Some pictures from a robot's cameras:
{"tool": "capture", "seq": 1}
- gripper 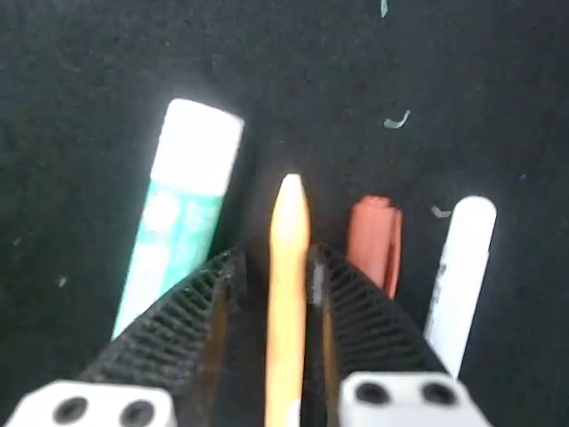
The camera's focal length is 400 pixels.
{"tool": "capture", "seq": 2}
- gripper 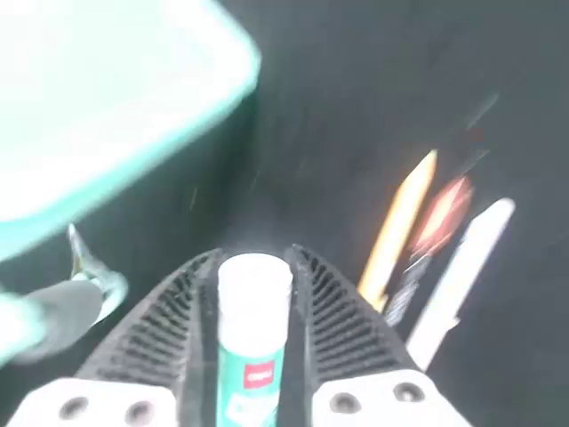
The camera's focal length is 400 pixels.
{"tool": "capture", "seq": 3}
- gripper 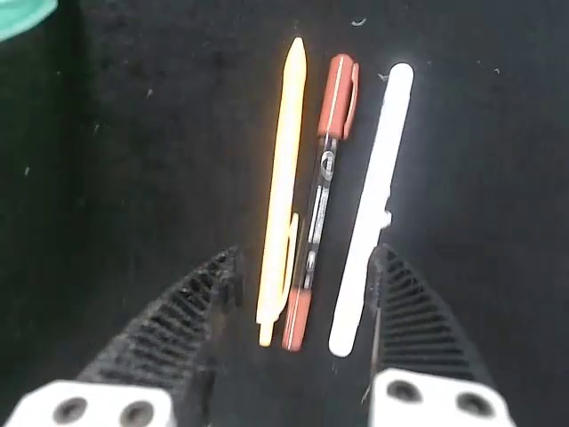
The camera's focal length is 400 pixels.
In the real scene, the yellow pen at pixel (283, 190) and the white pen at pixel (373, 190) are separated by 4.6 cm, point to point.
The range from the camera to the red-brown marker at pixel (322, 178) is 19.8 cm.
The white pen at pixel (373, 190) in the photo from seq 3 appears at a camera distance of 20.1 cm.
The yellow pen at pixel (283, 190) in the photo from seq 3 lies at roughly 19.1 cm from the camera.
